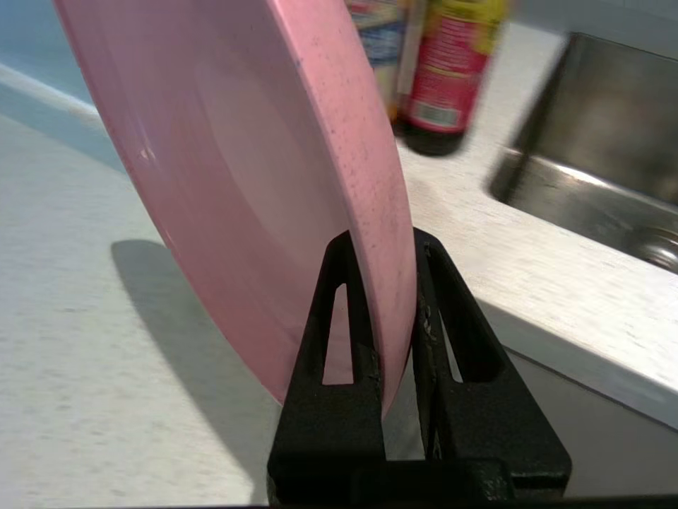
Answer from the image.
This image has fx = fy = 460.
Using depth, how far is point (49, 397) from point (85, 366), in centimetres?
2.6 centimetres.
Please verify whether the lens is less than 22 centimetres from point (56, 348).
No.
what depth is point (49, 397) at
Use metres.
0.287 metres.
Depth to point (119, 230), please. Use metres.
0.385 metres.
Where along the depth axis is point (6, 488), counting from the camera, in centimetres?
25.2 centimetres.
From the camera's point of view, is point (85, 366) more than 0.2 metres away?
Yes.
